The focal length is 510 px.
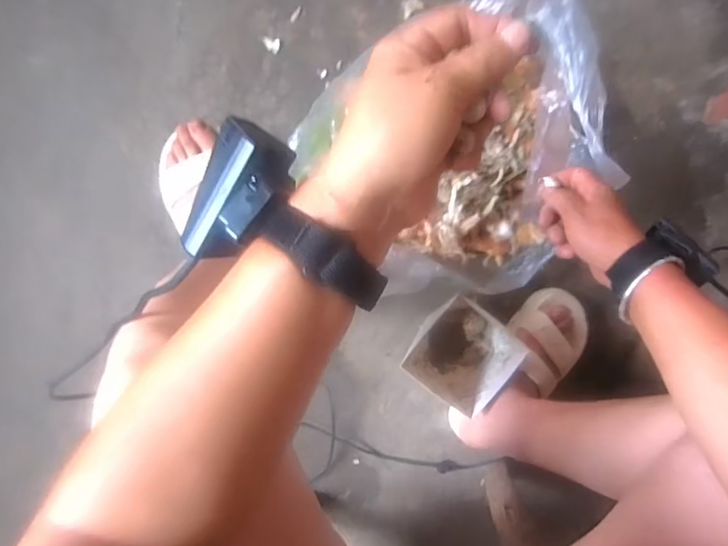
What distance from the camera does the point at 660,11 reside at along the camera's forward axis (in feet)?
2.29

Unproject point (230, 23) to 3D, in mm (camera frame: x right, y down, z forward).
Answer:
(-168, -326, 730)

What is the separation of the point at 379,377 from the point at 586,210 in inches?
16.91

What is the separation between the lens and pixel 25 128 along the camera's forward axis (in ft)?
2.48

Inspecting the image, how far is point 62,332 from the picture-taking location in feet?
2.56

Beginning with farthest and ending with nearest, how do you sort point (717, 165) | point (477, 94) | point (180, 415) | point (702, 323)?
point (717, 165) > point (702, 323) > point (477, 94) > point (180, 415)

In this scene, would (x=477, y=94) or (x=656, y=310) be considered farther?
(x=656, y=310)

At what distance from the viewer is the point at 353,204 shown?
0.813 ft

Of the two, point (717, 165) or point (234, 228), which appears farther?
point (717, 165)

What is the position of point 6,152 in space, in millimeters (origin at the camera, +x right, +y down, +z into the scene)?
(-467, -156, 768)

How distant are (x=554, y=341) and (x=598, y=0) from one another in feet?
1.58

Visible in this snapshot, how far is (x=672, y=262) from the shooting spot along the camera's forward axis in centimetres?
39.6

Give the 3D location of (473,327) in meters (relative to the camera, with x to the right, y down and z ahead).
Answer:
(0.162, 0.080, 0.714)

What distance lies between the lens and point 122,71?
29.11 inches

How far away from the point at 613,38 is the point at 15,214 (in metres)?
0.87

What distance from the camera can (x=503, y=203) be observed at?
0.69m

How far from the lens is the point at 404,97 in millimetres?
248

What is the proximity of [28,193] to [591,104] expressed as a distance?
730 millimetres

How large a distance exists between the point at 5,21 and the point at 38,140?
13.9cm

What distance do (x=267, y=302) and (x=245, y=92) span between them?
1.848 feet

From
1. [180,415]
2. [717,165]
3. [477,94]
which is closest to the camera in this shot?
[180,415]

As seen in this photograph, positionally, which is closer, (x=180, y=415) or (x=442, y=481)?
(x=180, y=415)

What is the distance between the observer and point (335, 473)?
77.0 centimetres
